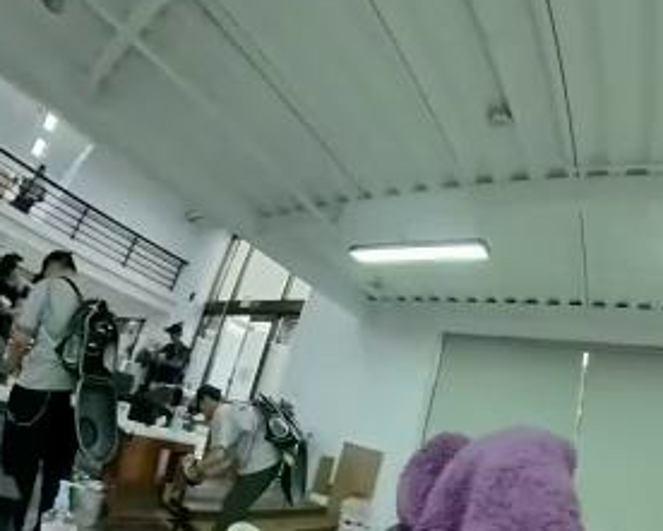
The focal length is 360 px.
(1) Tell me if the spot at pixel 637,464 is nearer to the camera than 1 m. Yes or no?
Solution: No.
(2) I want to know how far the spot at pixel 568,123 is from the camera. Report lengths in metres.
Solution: 1.66
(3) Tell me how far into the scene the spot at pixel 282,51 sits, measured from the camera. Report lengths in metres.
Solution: 2.01
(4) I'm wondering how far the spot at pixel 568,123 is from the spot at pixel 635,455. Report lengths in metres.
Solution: 3.02
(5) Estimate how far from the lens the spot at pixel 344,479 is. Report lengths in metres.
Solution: 3.75
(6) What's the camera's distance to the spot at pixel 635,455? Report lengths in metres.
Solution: 2.26
